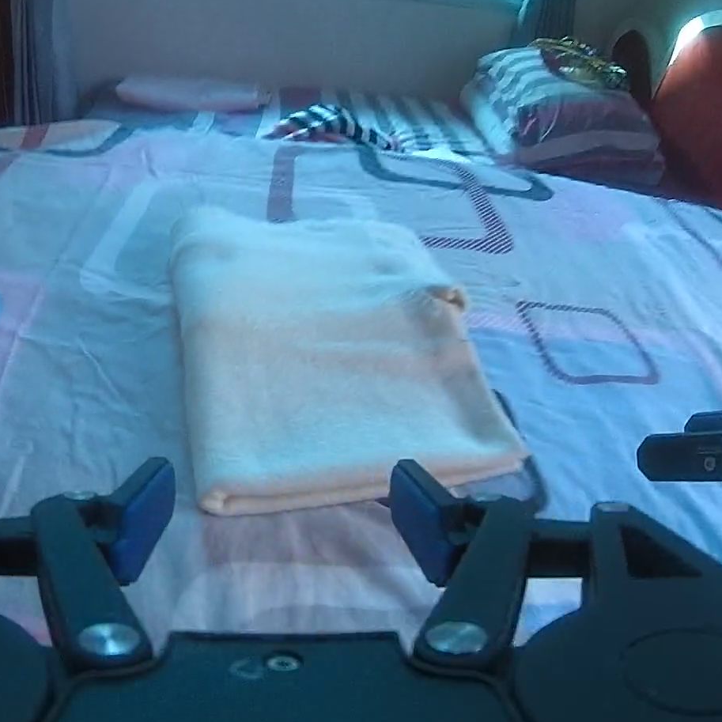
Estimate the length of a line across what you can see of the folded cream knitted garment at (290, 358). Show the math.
Real span ≈ 18.9 cm
Endpoints: (181, 362), (476, 352)
Apparent span = sqrt((476 - 181)^2 + (362 - 352)^2) = 295 px
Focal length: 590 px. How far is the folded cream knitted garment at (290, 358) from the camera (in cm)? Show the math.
Depth = focal length * real span / apparent span = 590 * 18.9 / 295 = 37.8 cm
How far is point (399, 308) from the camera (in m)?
0.40
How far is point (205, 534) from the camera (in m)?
0.28
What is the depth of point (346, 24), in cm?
203.5
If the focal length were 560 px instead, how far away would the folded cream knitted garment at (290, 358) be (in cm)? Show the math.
Depth = focal length * real span / apparent span = 560 * 18.9 / 295 = 35.9 cm
